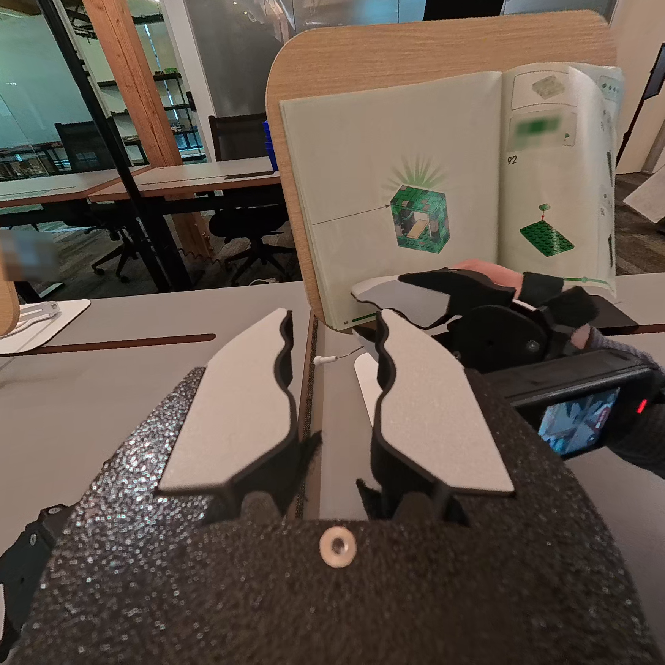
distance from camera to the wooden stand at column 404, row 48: 24 centimeters.
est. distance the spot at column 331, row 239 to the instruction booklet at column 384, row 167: 7 centimeters.
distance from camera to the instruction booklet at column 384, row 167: 25 centimeters.
